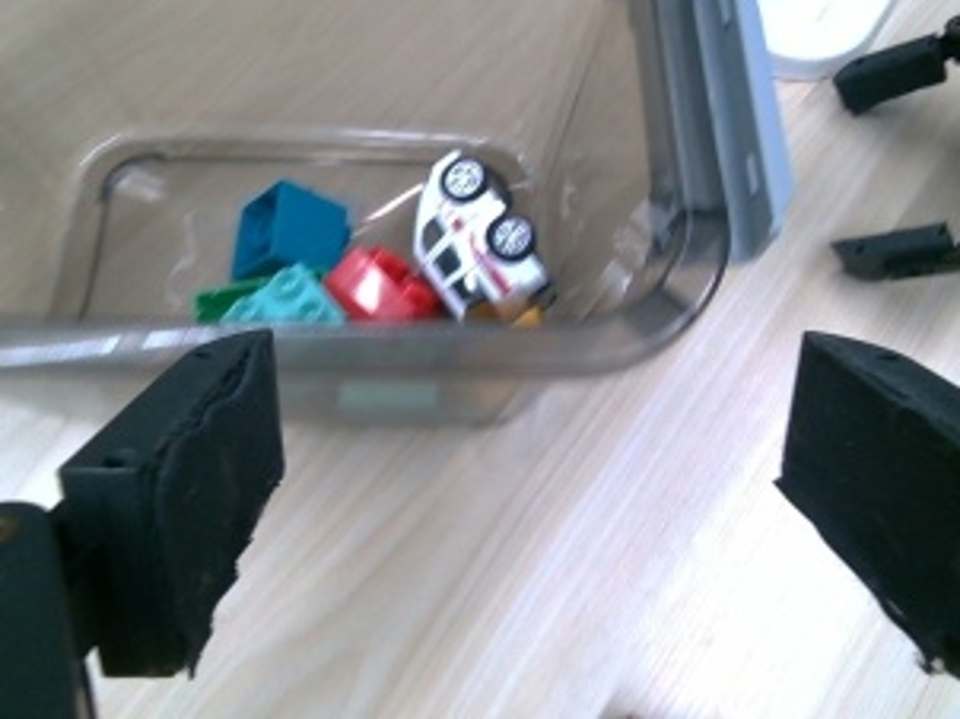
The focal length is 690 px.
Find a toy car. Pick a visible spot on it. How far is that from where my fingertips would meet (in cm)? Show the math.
Where the fingertips would meet: at (532, 383), depth ≈ 11.4 cm
Toy car: at (484, 249), depth ≈ 23.8 cm
Ahead = object depth - fingertip depth = 23.8 - 11.4 = 12.4 cm
Right of the fingertips ≈ -0.6 cm
Down from the fingertips ≈ -3.8 cm
Straight-line distance = √(ahead² + right² + down²) = √(12.4² + (-0.6)² + (-3.8)²) = 13.0 cm
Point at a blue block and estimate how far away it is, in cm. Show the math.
Location: (284, 233)
Edge pixels: (239, 232), (347, 223)
Span in pixels = √((347 - 239)² + (232 - 223)²) = 108 px
True span ≈ 4.2 cm
Distance from the camera = focal length · true span / span in pixels = 690 · 4.2 / 108 = 26.8 cm
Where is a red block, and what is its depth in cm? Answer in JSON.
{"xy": [379, 291], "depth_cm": 22.8}
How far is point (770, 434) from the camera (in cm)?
26.4
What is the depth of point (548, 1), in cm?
23.8
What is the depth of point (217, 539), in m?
0.078
